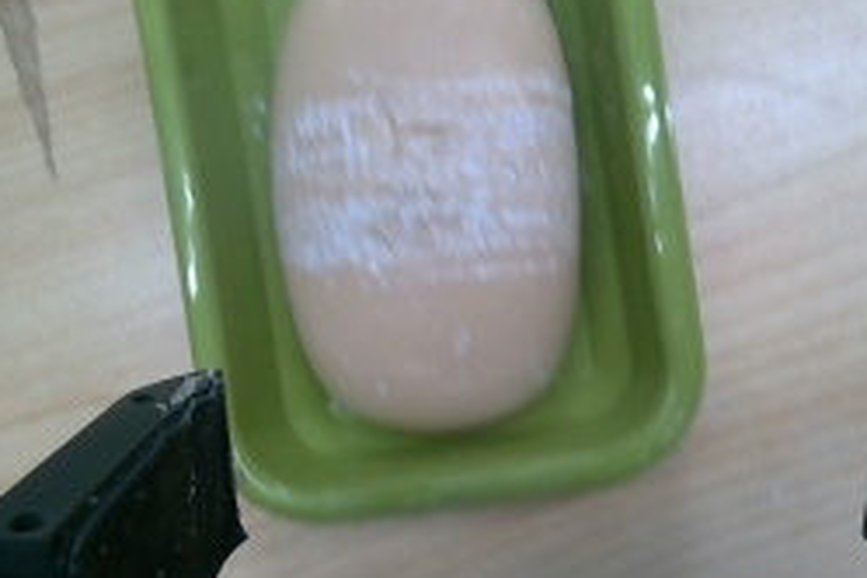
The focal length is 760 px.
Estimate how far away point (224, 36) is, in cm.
16.6
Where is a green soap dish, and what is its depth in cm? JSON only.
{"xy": [642, 349], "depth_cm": 14.4}
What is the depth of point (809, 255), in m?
0.16
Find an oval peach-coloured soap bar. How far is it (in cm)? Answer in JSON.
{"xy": [423, 207], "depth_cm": 13.5}
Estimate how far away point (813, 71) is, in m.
0.16
